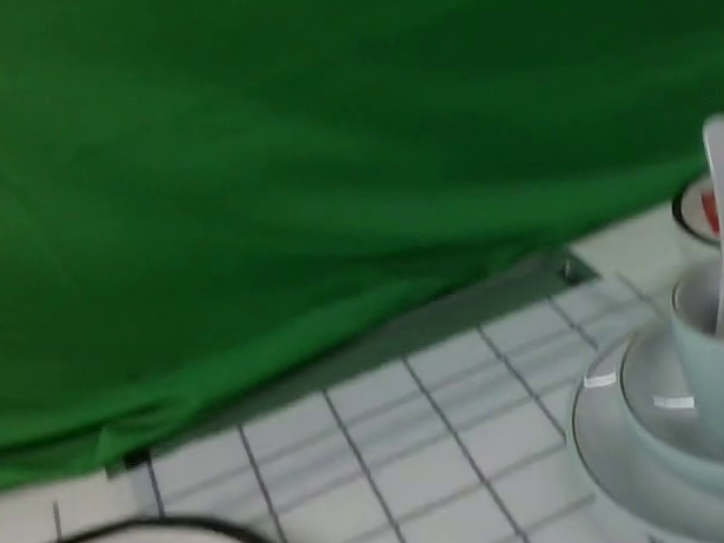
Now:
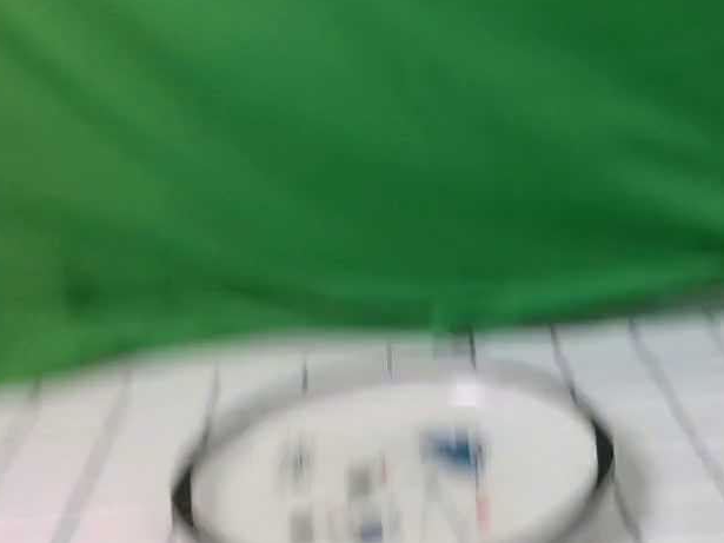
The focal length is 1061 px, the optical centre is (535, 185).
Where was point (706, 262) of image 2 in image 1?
[390, 281]
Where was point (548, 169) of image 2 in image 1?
[189, 236]
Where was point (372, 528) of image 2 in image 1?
out of view
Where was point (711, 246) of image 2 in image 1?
[392, 264]
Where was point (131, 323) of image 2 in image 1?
out of view
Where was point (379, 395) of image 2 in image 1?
out of view
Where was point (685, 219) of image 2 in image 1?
[358, 246]
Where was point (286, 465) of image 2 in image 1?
out of view
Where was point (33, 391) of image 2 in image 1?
out of view
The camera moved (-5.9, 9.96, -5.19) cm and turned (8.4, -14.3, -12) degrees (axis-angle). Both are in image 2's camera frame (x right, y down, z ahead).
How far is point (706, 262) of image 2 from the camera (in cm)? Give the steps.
Match in image 1: (390, 281)
Lens distortion: small
Corrected for the turn = (390, 281) rotated by (-8.4, 14.3, 12) degrees = (621, 435)
Disparity in y = 435 − 262 = 173 px
Pixels from centre = 435 − 185 = 250 px
Depth = (focal length × move down − pixels from centre × move ahead) ÷ disparity = (1061 × 9.96 − 250 × (-5.19)) ÷ 173 = (10567.56 − (-1297.5)) ÷ 173 = 11865.06 ÷ 173 = 68.6 cm
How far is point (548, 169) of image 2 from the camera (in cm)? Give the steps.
Match in image 1: (189, 236)
Lens distortion: small
Corrected for the turn = (189, 236) rotated by (-8.4, 14.3, 12) degrees = (442, 343)
Disparity in y = 343 − 169 = 174 px
Pixels from centre = 343 − 185 = 158 px
Depth = (focal length × move down − pixels from centre × move ahead) ÷ disparity = (1061 × 9.96 − 158 × (-5.19)) ÷ 174 = (10567.56 − (-820.02)) ÷ 174 = 11387.58 ÷ 174 = 65.4 cm
